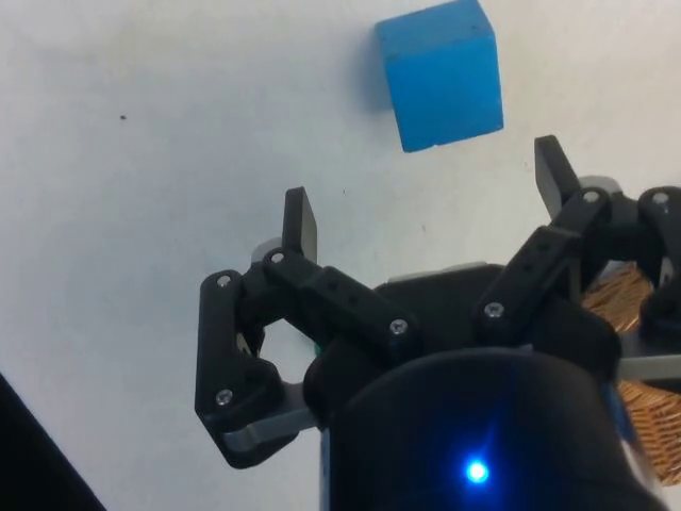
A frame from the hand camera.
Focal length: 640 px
Please compute the straight-line distance between point [67, 295] and point [542, 98]. (Unit: mm) A rough figure will do. Reply in plain English.
327 millimeters or so.
What's the camera's distance to point [665, 144]? (Unit: mm) A rough figure will do. Reply in plain English.
It's about 375 millimeters away.
Range to the blue cube @ [442, 72]? (Unit: mm) A rough figure will do. Reply in plain English.
Maybe 293 millimeters.
How far away from the viewer does point [67, 295] sit? (Unit: mm) A rough figure will do. Reply in plain English.
I'd estimate 441 millimeters.
How far from the camera would you say point [21, 345] is? (Unit: mm) A rough figure will do. Reply in plain English.
472 millimeters.
Point [122, 132] to the blue cube @ [442, 72], how far? (Unit: mm) A rough figure will do. Reply in plain English.
Straight line: 182 millimeters.
